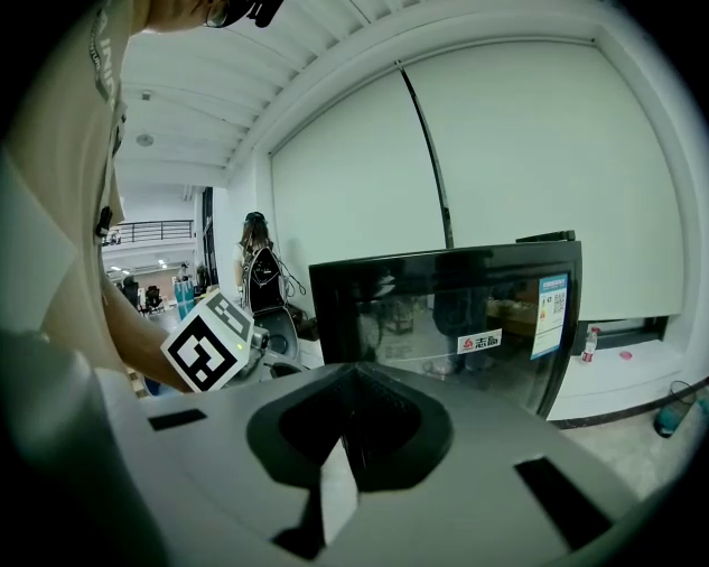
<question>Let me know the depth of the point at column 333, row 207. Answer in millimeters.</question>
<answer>1293mm</answer>
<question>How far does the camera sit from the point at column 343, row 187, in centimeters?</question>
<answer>120.6cm</answer>
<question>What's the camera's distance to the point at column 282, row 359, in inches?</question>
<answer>8.5in</answer>
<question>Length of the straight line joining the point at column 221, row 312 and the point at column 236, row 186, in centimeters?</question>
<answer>278.9cm</answer>
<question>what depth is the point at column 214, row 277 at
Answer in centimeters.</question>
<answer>415.8cm</answer>
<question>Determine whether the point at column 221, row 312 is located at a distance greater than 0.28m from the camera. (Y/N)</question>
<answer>N</answer>
